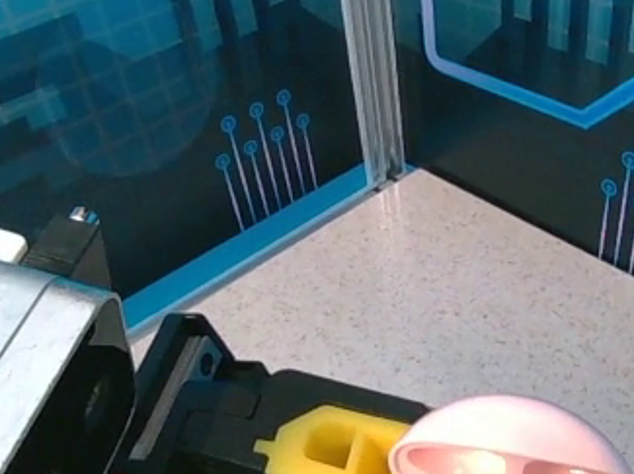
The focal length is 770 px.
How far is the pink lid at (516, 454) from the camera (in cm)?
13.8
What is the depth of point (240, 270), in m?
0.839
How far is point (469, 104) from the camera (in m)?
0.841
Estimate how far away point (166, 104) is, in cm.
76.2
